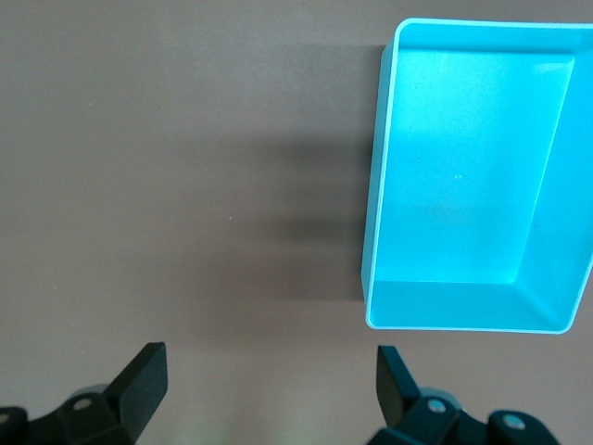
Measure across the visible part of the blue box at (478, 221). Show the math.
Physical span ~ 32.2 cm
Edges: (475, 329), (484, 23)
Span in pixels = sqrt((484 - 475)**2 + (329 - 23)**2) = 306 px
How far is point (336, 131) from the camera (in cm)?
44.3
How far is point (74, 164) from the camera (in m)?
0.458
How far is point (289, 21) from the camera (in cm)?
40.4
